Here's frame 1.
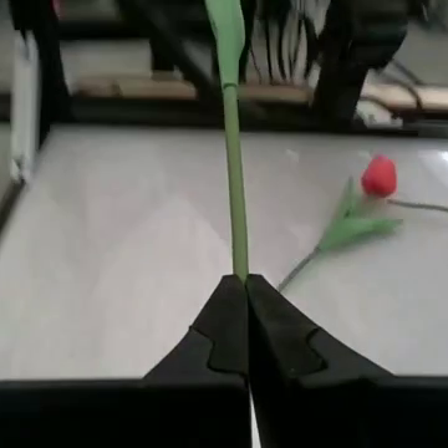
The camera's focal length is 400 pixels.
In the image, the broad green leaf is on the right.
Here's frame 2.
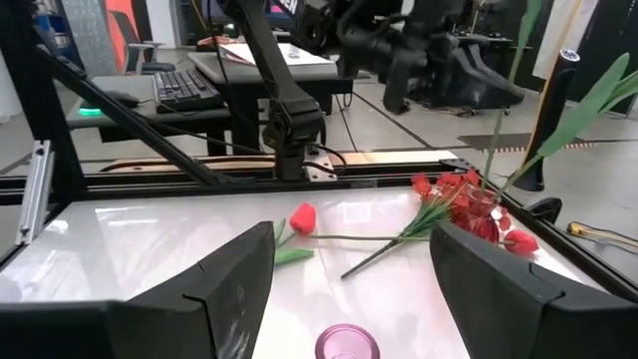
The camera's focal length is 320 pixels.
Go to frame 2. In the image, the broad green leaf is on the right.
